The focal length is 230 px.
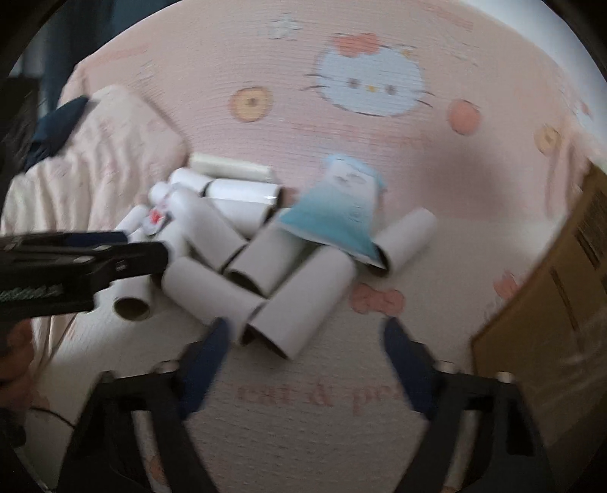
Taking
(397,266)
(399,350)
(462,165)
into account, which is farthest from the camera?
(462,165)

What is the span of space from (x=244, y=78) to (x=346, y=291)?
0.353 m

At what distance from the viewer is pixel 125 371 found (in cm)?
15.3

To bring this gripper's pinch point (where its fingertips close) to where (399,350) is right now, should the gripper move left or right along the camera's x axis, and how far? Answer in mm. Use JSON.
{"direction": "right", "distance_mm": 40}

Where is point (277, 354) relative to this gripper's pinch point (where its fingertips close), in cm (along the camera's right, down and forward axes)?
(-2.3, 4.5, 4.9)

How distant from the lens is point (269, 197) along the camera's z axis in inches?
10.83

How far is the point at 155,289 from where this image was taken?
22.5cm

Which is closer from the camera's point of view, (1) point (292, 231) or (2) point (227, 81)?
(1) point (292, 231)

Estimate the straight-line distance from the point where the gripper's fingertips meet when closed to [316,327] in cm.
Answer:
6.7

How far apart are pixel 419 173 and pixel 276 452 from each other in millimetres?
392

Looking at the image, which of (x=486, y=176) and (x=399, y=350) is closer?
(x=399, y=350)

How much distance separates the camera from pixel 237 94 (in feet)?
0.989

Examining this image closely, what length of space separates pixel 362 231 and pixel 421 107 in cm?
26.0

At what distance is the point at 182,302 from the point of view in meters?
0.196

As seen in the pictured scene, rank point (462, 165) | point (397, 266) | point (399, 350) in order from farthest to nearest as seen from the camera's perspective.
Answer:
point (462, 165) → point (397, 266) → point (399, 350)

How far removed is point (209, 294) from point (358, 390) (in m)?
0.148

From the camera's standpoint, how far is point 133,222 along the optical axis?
0.834 feet

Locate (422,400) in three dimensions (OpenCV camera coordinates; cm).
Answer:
(4.2, 5.2, 6.4)

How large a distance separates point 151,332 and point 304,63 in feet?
1.338

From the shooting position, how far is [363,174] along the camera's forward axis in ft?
0.934

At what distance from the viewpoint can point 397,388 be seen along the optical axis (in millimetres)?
155

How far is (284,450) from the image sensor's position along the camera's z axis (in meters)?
0.123

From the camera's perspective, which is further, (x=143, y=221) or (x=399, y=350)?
(x=143, y=221)

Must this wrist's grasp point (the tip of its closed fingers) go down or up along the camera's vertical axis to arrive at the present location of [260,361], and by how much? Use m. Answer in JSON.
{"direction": "down", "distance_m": 0.051}

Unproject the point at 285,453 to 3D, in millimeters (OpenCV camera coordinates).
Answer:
(-13, 142, 121)

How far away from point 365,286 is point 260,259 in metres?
0.103

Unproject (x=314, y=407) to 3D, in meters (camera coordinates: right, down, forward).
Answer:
(0.008, 0.115, 0.149)
